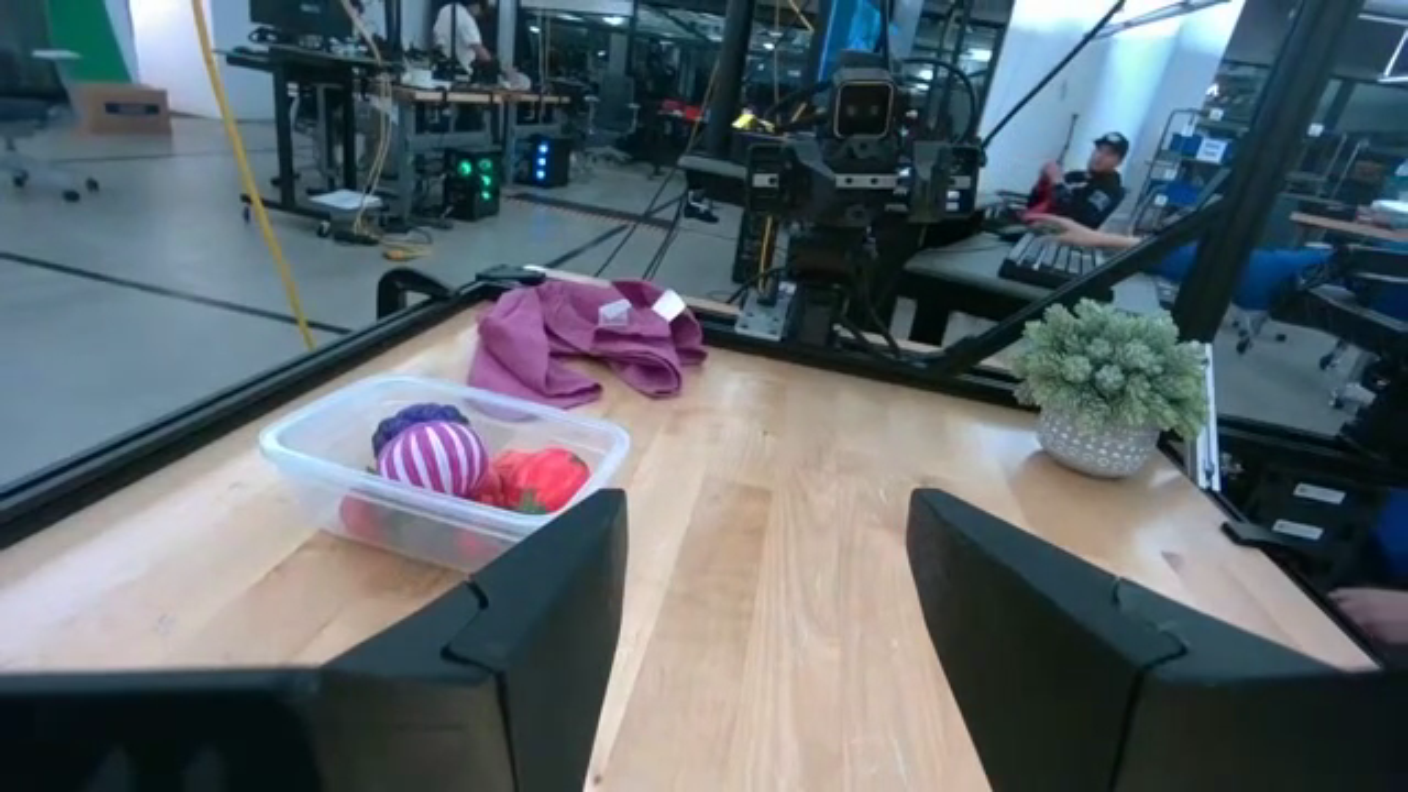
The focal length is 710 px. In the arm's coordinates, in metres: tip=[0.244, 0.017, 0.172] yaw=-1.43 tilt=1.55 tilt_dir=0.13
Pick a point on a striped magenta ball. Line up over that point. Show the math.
Striped magenta ball: at (432, 458)
Where the gripper would land: below the picture
Offset right in the picture ≈ -0.132 m
Offset up in the picture ≈ 0.228 m
Picture right, in the arm's axes = (cos(yaw), sin(yaw)) = (cos(-1.43), sin(-1.43)) = (0.140, -0.990)
Picture up, in the arm's axes = (-sin(yaw), cos(yaw)) = (0.990, 0.140)
Move = offset right * picture right + offset up * picture up = -0.132 * (0.140, -0.990) + 0.228 * (0.990, 0.140) = (0.207, 0.163) m
Goal = tip + move = (0.244, 0.017) + (0.207, 0.163) = (0.451, 0.180) m
Distance to move = sqrt(0.207^2 + 0.163^2) = 0.263 m
Lined up already (within 0.02 m)? 0.263 >= 0.02, so no
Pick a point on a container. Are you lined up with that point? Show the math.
Container: at (432, 526)
Where the gripper would land: below the picture
Offset right in the picture ≈ -0.124 m
Offset up in the picture ≈ 0.204 m
Picture right, in the arm's axes = (cos(yaw), sin(yaw)) = (cos(-1.43), sin(-1.43)) = (0.140, -0.990)
Picture up, in the arm's axes = (-sin(yaw), cos(yaw)) = (0.990, 0.140)
Move = offset right * picture right + offset up * picture up = -0.124 * (0.140, -0.990) + 0.204 * (0.990, 0.140) = (0.185, 0.151) m
Goal = tip + move = (0.244, 0.017) + (0.185, 0.151) = (0.429, 0.168) m
Distance to move = sqrt(0.185^2 + 0.151^2) = 0.239 m
Lined up (within 0.02 m)? 0.239 >= 0.02, so no
